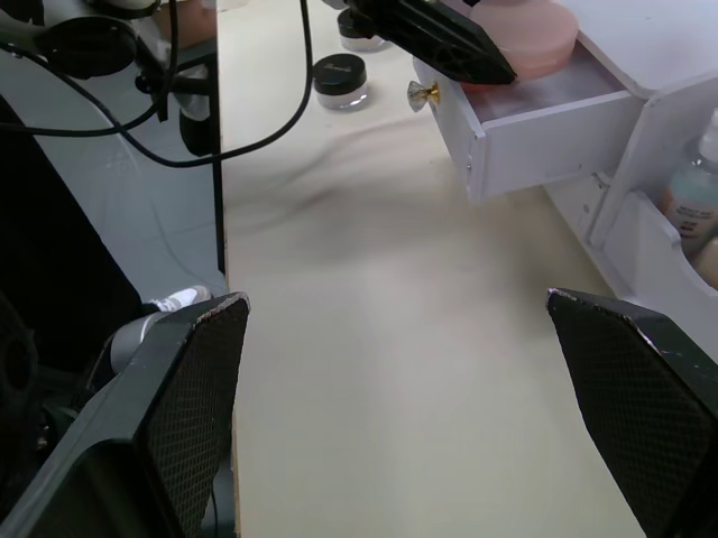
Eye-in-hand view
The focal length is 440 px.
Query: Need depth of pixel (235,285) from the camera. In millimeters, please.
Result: It's 332 mm away.
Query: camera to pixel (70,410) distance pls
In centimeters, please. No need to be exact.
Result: I'd estimate 32 cm.
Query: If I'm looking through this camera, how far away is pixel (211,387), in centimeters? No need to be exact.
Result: Around 8 cm.
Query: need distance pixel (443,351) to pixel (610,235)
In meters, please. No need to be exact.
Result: It comes to 0.12 m.
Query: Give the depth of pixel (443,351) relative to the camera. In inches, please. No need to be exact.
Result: About 11 in from the camera.
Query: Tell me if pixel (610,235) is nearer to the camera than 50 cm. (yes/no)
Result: Yes.
